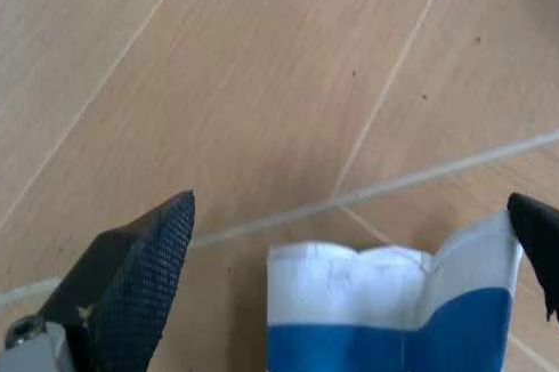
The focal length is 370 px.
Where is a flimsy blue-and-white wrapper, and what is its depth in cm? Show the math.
Location: (388, 336)
Opposite edges: (267, 329), (507, 329)
Size in pixels = 507 − 267 = 240 px
Actual size ≈ 8.7 cm
Distance = focal length × actual size ÷ size in pixels = 370 × 8.7 ÷ 240 = 13.4 cm
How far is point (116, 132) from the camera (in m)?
0.20
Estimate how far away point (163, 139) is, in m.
0.20
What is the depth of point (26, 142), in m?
0.20
